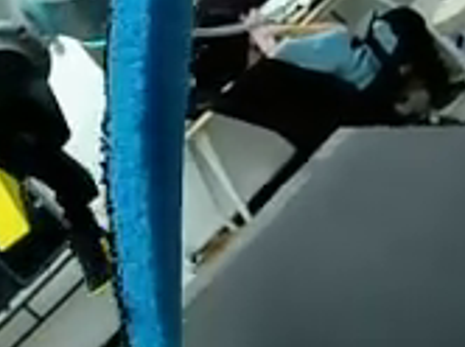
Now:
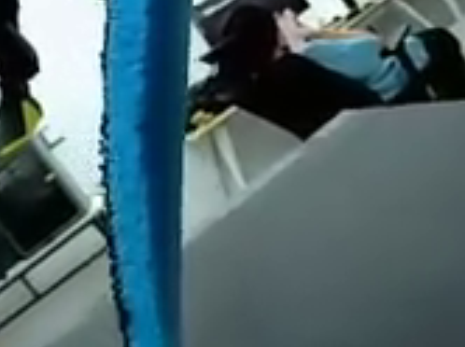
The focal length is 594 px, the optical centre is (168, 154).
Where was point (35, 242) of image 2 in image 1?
[32, 269]
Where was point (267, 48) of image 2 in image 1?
[242, 58]
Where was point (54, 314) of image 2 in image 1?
[59, 337]
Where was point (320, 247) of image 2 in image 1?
[352, 288]
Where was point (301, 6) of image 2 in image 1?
out of view
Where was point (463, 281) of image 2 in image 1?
out of view
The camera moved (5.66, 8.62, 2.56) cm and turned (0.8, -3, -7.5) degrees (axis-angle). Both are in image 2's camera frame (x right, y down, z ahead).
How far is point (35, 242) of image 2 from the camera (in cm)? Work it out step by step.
Match in image 1: (32, 269)
Lens distortion: too large to triangulate
Depth by eye ≈ 270.1 cm
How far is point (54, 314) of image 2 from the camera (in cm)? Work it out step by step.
Match in image 1: (59, 337)
Lens distortion: too large to triangulate
Depth by eye ≈ 302.9 cm
